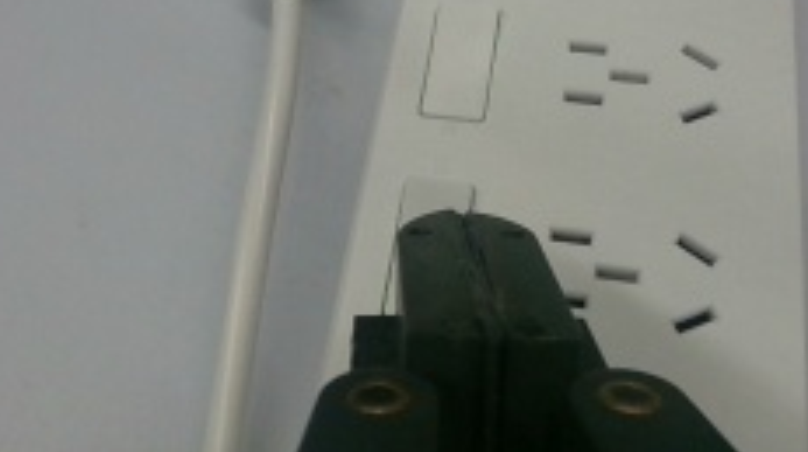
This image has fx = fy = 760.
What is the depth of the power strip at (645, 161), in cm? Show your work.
Real span ≈ 8.4 cm
Edges: (369, 161), (795, 161)
Span in pixels = 795 − 369 = 426 px
Depth = focal length × real span / span in pixels = 760 × 8.4 / 426 = 15.0 cm
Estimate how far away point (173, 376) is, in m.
0.167
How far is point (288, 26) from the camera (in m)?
0.170
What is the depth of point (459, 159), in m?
0.154
